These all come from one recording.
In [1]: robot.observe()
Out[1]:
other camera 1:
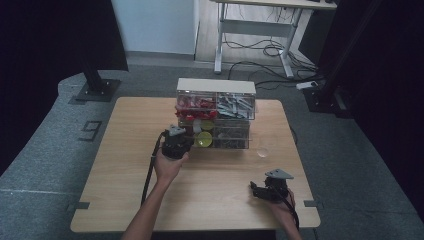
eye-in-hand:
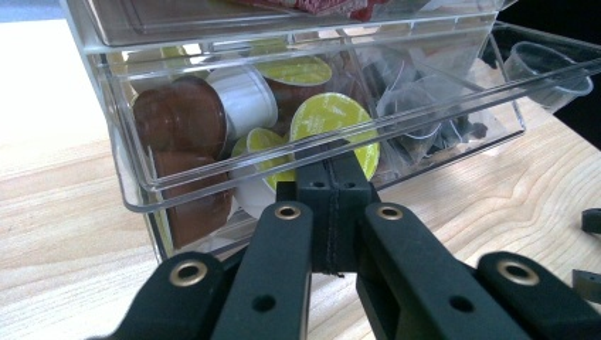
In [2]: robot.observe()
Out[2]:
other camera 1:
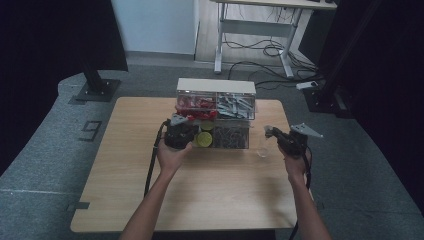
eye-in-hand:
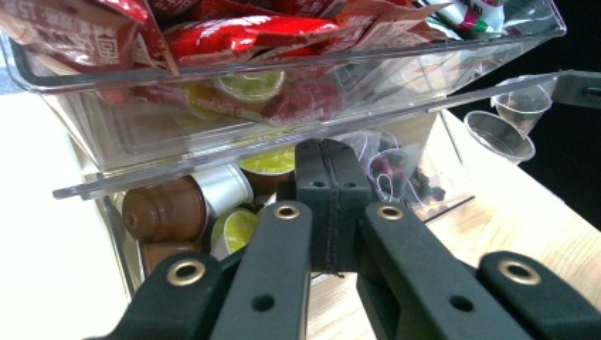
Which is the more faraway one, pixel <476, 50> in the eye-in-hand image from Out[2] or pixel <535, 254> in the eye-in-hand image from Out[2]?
My answer is pixel <535, 254> in the eye-in-hand image from Out[2].
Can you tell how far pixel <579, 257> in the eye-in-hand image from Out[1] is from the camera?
Somewhere near 267 mm.
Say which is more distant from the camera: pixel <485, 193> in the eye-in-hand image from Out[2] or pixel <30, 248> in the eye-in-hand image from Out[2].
The more distant is pixel <485, 193> in the eye-in-hand image from Out[2].
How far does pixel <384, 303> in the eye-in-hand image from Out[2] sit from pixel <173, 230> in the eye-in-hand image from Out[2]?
My estimate is 143 mm.
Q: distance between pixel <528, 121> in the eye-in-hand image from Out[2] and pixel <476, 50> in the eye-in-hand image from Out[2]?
Close to 163 mm.
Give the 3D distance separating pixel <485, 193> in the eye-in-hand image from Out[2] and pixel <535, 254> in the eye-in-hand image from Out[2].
About 83 mm.
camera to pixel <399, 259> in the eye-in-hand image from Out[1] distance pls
I'd say 61 mm.
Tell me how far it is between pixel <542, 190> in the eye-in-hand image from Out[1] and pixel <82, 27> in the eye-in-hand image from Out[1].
About 387 mm, straight-line.
